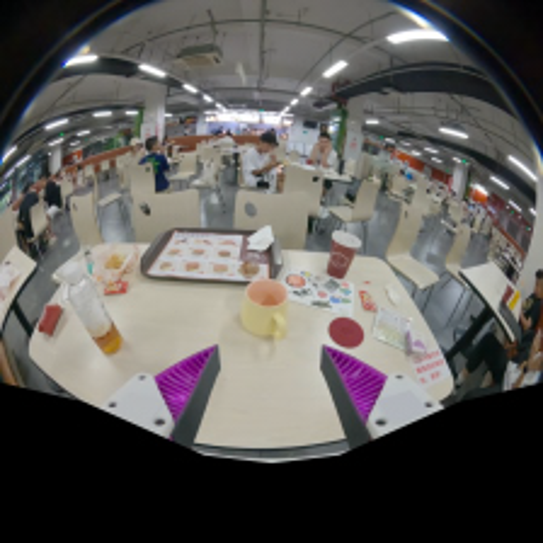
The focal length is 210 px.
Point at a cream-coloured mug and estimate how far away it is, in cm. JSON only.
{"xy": [265, 309], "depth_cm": 38.4}
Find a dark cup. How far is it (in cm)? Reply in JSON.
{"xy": [343, 255], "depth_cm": 57.4}
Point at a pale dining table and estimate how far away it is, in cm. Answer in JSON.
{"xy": [231, 364], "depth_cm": 36.9}
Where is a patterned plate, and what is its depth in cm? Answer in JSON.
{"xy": [323, 292], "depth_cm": 56.8}
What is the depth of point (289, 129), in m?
6.467
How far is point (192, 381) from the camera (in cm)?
10.1
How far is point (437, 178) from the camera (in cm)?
561.3
